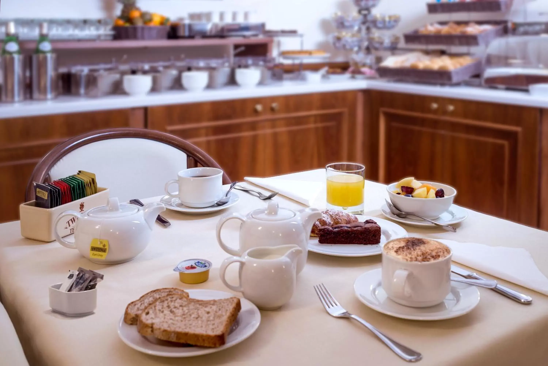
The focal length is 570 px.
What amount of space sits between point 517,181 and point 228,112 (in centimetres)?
141

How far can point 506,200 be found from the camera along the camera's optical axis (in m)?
2.71

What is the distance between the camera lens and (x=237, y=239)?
1068 millimetres

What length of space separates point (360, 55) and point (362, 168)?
100 inches

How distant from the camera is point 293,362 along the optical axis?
654 millimetres

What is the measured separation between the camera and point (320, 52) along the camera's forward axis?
350 centimetres

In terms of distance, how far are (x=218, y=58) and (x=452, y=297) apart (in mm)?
2799

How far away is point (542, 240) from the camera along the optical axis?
1.06 m

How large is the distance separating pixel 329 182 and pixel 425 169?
80.1 inches

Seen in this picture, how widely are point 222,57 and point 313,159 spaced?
82 centimetres

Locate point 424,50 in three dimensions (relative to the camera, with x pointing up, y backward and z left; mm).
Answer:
(822, -3557, -935)

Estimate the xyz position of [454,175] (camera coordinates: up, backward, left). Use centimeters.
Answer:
(4, -296, -93)

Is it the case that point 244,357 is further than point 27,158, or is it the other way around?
point 27,158

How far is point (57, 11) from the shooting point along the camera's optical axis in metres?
2.88

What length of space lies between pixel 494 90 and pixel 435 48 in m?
0.79

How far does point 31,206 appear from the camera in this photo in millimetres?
1049

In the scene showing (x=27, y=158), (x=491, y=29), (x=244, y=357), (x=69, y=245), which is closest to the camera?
(x=244, y=357)

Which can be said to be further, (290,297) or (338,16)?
(338,16)

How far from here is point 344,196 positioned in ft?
3.88

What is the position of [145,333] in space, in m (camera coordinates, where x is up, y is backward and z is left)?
(-0.18, -0.68, 0.15)

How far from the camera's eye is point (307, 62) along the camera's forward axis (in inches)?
148

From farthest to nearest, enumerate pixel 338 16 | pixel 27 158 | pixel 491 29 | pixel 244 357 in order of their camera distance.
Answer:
pixel 338 16 > pixel 491 29 > pixel 27 158 > pixel 244 357

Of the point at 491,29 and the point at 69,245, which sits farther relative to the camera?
the point at 491,29
